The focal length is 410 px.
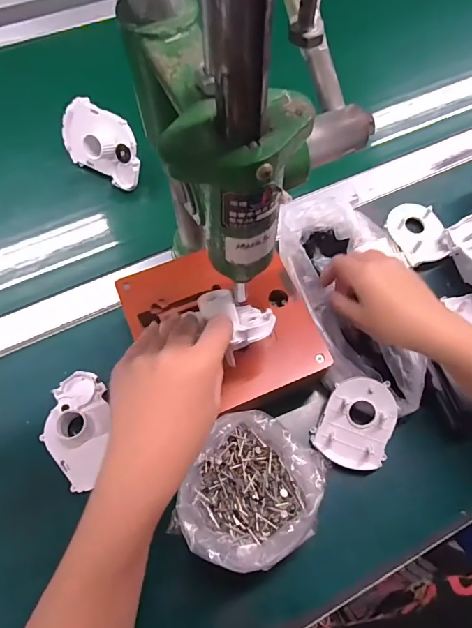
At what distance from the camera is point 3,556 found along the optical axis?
404 mm

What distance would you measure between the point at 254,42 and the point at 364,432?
31.8cm

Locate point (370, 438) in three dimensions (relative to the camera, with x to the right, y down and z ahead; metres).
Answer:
(0.125, 0.116, 0.367)

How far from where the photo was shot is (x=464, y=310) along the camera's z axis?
0.430 m

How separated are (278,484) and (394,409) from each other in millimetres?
135

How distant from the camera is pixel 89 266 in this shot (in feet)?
1.556

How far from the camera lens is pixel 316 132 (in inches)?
9.66

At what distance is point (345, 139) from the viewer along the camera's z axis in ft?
0.824

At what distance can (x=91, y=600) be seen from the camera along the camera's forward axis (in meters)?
0.257

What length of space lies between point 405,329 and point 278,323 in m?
0.109

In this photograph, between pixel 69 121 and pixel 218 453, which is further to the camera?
pixel 69 121

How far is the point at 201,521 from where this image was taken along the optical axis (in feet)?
0.980

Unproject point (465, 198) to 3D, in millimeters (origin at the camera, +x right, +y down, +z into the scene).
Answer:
(286, -142, 507)

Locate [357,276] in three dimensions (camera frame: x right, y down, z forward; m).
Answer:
(0.106, -0.031, 0.352)

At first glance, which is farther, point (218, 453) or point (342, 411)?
point (342, 411)

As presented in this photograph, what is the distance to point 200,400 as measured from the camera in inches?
10.29

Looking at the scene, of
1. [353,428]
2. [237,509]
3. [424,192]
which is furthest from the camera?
[424,192]

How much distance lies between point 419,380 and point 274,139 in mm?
289

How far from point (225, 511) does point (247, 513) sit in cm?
1.7

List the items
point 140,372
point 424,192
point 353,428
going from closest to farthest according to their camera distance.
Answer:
1. point 140,372
2. point 353,428
3. point 424,192

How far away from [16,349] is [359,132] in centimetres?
43.4

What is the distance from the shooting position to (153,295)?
383 mm
